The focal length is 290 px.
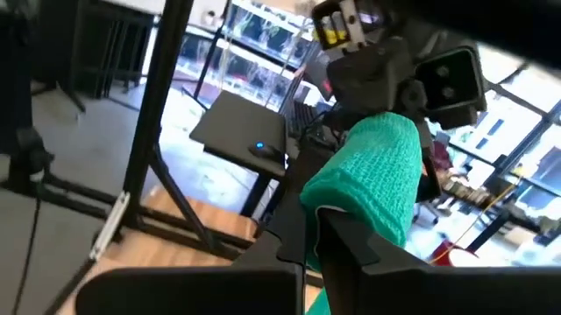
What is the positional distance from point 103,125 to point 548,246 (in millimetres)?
5263

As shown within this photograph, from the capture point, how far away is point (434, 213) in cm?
352.7

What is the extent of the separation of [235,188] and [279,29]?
1.876m

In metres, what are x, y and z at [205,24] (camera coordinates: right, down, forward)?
(-0.825, -1.374, 2.887)

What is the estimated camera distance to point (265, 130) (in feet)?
4.037

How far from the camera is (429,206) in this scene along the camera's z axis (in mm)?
3562

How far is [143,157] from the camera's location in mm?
610

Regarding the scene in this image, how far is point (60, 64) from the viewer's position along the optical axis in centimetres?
222.5

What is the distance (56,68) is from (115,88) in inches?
20.77

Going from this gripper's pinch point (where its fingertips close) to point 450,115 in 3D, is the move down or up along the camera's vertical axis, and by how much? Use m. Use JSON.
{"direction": "up", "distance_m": 0.051}

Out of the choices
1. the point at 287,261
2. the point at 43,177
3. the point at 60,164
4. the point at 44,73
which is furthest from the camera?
the point at 44,73

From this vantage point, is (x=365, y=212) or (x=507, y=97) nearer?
(x=365, y=212)

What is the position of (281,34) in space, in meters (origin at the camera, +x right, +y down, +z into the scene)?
(-0.042, -1.376, 3.127)

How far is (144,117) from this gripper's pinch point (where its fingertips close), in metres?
0.561

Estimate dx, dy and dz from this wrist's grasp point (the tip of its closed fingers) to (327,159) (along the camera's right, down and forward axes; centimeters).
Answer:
(7.5, -1.5, 47.0)

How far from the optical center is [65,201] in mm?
664

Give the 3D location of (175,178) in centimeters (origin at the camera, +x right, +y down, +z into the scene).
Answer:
(-83.3, 15.9, 213.4)

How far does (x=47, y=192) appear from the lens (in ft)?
2.175

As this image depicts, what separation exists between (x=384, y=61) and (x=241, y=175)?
240.4 centimetres

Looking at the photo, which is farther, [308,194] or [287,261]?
[308,194]

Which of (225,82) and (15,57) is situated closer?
(15,57)

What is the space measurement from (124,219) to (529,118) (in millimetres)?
4431

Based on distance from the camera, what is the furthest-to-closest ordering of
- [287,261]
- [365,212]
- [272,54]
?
[272,54] > [365,212] > [287,261]

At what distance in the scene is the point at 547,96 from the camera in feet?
10.903

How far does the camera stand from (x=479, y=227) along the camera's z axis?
126.79 inches

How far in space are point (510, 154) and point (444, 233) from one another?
1428 mm

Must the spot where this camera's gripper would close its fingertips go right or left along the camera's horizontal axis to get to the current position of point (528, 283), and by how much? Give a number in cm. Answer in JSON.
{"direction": "right", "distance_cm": 1.9}
